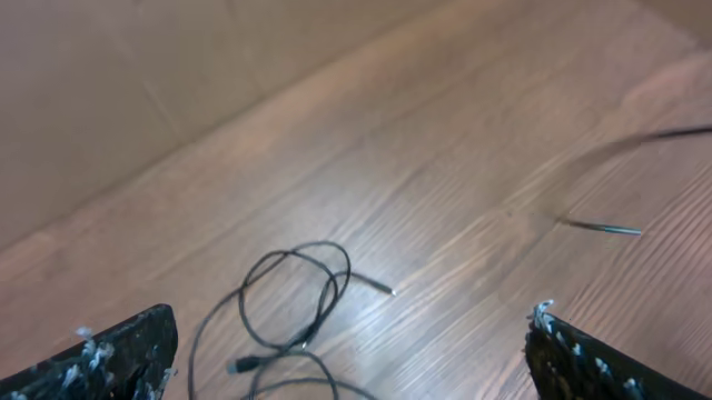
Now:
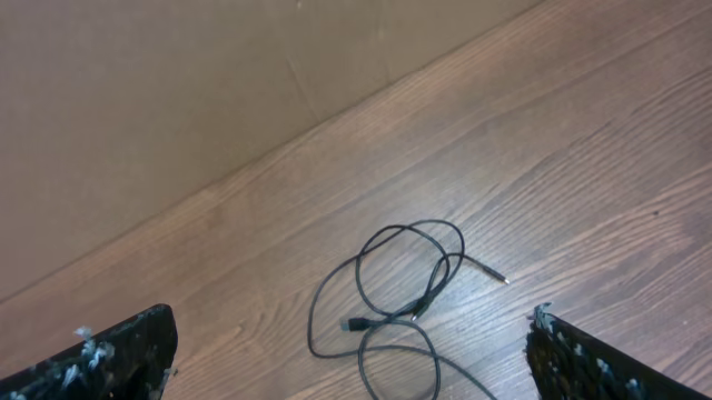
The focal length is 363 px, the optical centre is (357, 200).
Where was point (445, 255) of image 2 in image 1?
[332, 275]
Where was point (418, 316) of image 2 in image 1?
[309, 342]
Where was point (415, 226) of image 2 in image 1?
[298, 250]
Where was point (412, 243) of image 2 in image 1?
[297, 267]
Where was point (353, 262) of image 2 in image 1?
[235, 297]
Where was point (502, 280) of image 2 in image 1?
[389, 292]
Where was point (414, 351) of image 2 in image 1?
[310, 382]
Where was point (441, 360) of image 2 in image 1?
[338, 385]
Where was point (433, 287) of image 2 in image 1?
[323, 310]
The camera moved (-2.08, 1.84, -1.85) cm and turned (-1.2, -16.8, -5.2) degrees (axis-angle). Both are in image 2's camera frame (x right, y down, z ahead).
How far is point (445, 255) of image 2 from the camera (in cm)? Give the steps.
Same point in image 1: (332, 275)
Lens distortion: small
Without the rotation = (332, 275) rotated by (1.2, 16.8, 5.2) degrees = (433, 271)
Shift in y = 271 - 255 = 16 px
Pixels from centre = 271 - 200 = 71 px
Depth = (focal length * move down - pixels from centre * move ahead) / shift = (363 * 1.84 - 71 * (-1.85)) / 16 = (667.92 - (-131.35)) / 16 = 799.27 / 16 = 50.0 cm
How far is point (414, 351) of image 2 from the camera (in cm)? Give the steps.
Same point in image 1: (310, 382)
Lens distortion: small
Without the rotation = (310, 382) rotated by (1.2, 16.8, 5.2) degrees = (401, 372)
Shift in y = 372 - 351 = 21 px
Pixels from centre = 372 - 200 = 172 px
Depth = (focal length * move down - pixels from centre * move ahead) / shift = (363 * 1.84 - 172 * (-1.85)) / 21 = (667.92 - (-318.2)) / 21 = 986.12 / 21 = 47.0 cm
